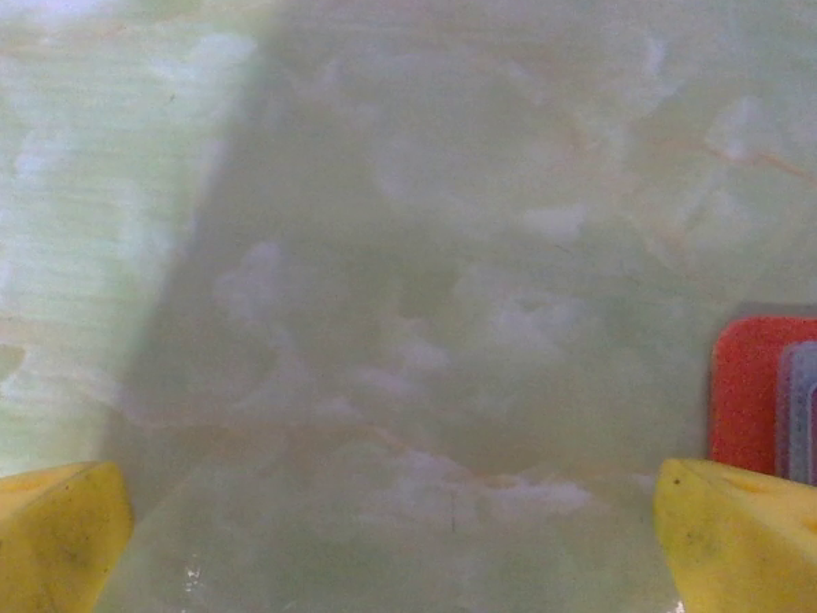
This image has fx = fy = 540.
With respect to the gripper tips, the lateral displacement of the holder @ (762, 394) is 7 centimetres right.
